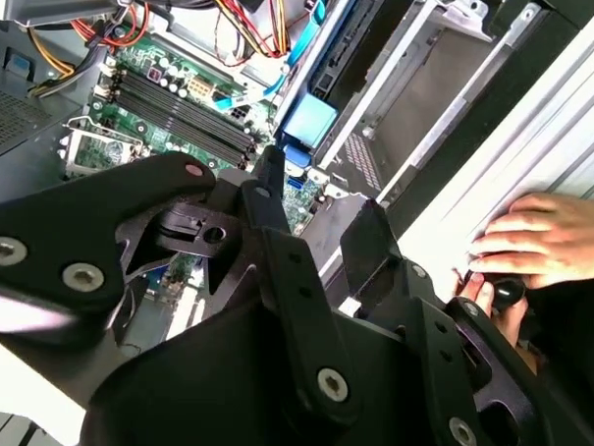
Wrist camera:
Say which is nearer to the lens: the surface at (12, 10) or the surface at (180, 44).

the surface at (12, 10)

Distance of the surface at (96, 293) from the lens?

about 64mm

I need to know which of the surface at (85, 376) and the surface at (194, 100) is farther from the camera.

the surface at (194, 100)

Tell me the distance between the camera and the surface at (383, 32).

about 204mm

